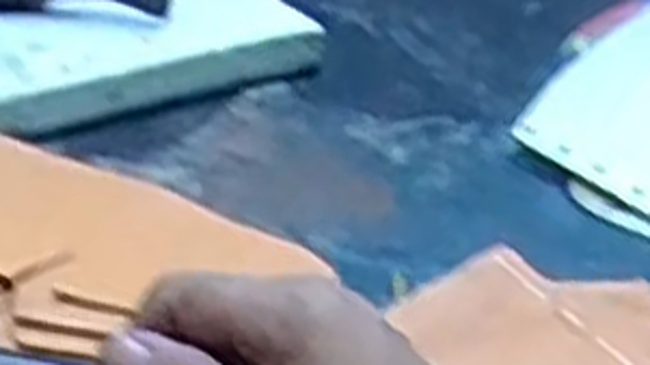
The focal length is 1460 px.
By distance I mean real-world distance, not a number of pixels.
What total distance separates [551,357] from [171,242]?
0.140 metres

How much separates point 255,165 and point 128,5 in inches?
3.95

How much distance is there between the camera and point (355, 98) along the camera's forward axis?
64.4 centimetres

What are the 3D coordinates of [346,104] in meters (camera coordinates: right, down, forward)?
(0.009, -0.034, 0.636)

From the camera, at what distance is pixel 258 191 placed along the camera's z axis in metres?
0.564

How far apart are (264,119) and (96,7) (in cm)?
8.8

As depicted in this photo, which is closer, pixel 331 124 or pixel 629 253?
pixel 629 253

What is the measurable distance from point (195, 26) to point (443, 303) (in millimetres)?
214

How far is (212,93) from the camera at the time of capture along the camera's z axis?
61.7 cm

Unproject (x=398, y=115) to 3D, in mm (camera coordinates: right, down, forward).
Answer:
(32, -29, 633)

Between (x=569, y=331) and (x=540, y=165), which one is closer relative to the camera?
(x=569, y=331)

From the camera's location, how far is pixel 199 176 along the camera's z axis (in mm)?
565

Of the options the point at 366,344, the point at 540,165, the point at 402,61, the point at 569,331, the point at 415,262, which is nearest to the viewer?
the point at 366,344

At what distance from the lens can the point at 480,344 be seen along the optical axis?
1.506 ft

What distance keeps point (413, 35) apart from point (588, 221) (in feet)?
0.562

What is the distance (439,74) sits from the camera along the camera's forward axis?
673 millimetres

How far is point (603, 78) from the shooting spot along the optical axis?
2.046 ft

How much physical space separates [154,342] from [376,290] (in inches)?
5.82

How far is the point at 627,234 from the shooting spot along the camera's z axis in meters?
0.567

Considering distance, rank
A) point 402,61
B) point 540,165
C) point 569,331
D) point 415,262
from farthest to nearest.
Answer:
point 402,61 → point 540,165 → point 415,262 → point 569,331

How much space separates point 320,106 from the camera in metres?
0.631

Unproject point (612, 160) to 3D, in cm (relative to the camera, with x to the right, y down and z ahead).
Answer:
(11.7, -0.9, 59.1)
